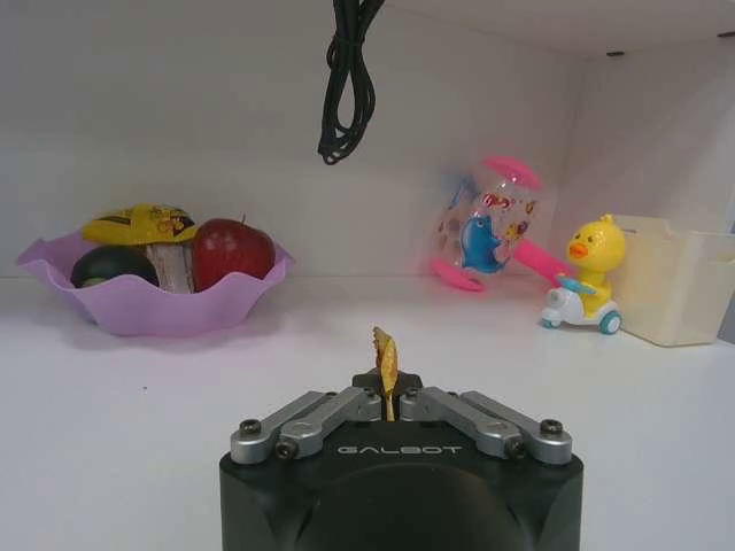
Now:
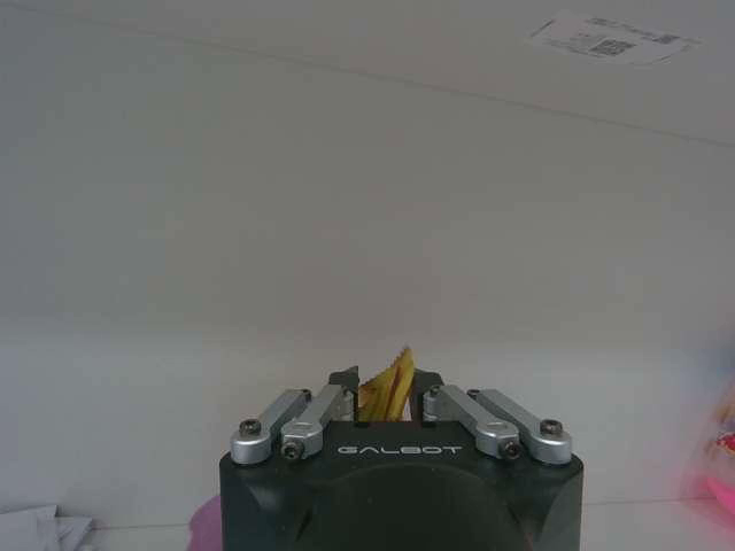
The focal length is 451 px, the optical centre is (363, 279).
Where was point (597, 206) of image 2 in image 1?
hidden
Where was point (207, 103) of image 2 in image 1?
out of view
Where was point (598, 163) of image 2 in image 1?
hidden
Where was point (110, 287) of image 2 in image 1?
out of view
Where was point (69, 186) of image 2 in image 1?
out of view
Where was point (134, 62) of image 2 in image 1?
out of view
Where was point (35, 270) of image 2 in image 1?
out of view
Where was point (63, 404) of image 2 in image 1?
out of view
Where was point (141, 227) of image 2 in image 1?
out of view
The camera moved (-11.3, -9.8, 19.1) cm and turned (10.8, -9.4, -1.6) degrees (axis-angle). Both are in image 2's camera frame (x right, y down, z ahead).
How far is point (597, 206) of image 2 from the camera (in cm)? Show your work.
In image 1: hidden, so can't triangulate
Depth by eye: about 39.0 cm
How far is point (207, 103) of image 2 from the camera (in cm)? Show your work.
In image 1: out of view, so can't triangulate
Depth by eye: about 30.4 cm
